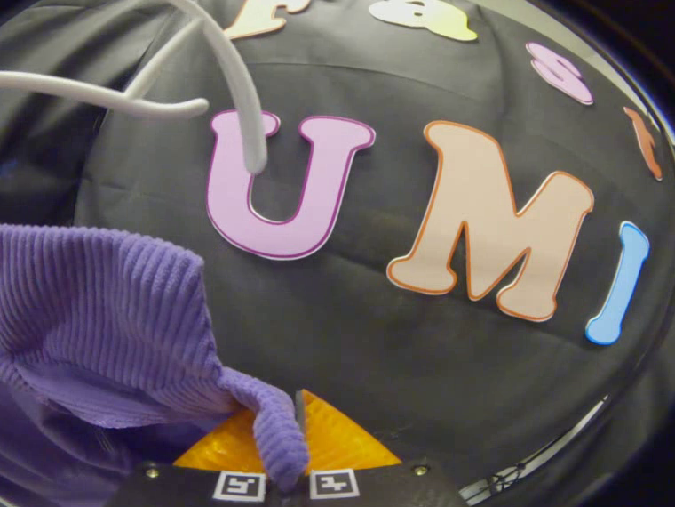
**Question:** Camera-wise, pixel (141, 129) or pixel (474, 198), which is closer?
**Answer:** pixel (474, 198)

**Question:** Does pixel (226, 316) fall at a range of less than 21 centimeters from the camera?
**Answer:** no

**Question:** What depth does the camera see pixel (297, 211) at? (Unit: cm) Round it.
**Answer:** around 44 centimeters

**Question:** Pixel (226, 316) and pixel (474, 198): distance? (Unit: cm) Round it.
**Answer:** around 47 centimeters

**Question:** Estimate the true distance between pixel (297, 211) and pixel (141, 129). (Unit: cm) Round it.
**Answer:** around 42 centimeters

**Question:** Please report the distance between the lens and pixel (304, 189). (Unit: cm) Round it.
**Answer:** around 43 centimeters

